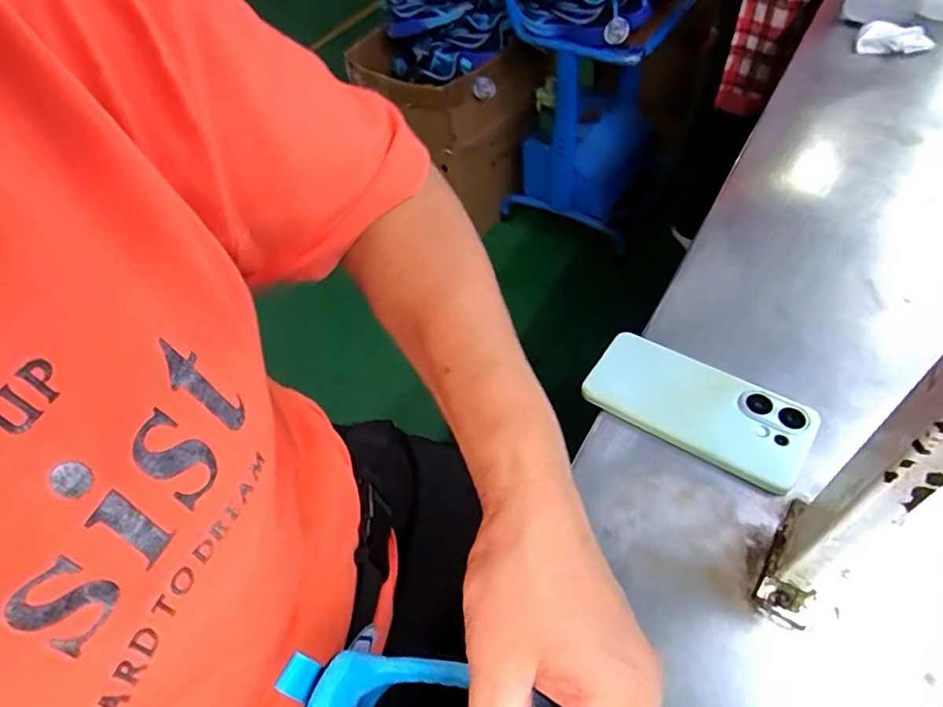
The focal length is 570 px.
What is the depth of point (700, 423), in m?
0.420
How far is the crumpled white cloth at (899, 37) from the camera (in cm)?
76.3
